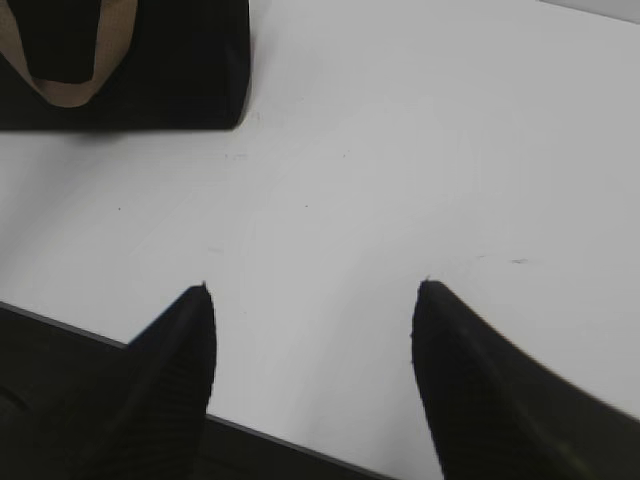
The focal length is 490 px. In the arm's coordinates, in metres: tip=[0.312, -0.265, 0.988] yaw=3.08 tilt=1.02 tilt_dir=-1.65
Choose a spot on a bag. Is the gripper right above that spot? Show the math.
Bag: pixel (87, 64)
Spot straight below the gripper: (302, 465)
Gap right in the picture ≈ -0.176 m
Gap up in the picture ≈ 0.288 m
Picture right, in the arm's axes = (cos(yaw), sin(yaw)) = (cos(3.08), sin(3.08)) = (-0.998, 0.062)
Picture up, in the arm's axes = (-sin(yaw), cos(yaw)) = (-0.062, -0.998)
Move = gap right × picture right + gap up × picture up = -0.176 × (-0.998, 0.062) + 0.288 × (-0.062, -0.998) = (0.158, -0.298) m
Target = tip + move = (0.312, -0.265) + (0.158, -0.298) = (0.470, -0.563) m
Distance to move = √(0.158² + (-0.298)²) = 0.337 m
Lined up (within 0.02 m)? 0.337 ≥ 0.02, so no
